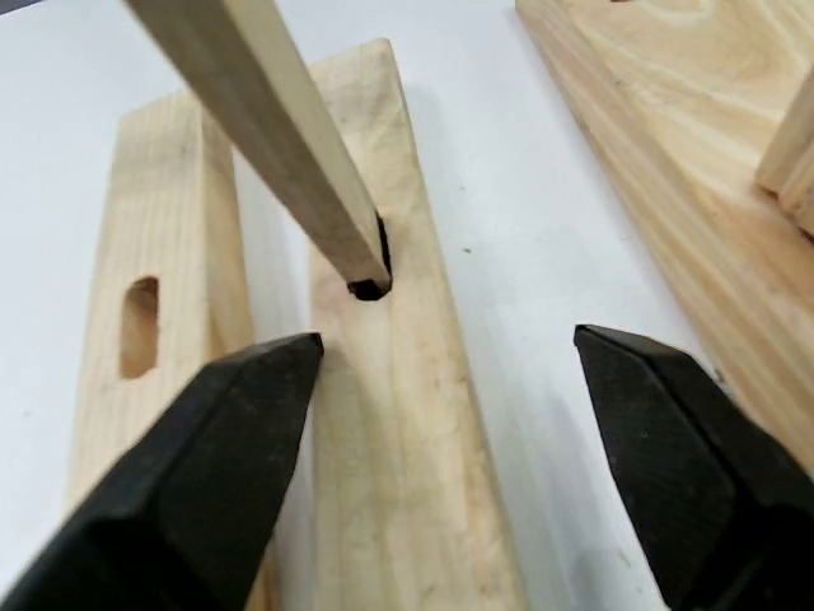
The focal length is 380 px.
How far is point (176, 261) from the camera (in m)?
0.120
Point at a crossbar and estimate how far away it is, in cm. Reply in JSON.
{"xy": [262, 122], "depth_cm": 5.7}
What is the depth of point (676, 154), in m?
0.128
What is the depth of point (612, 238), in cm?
13.5
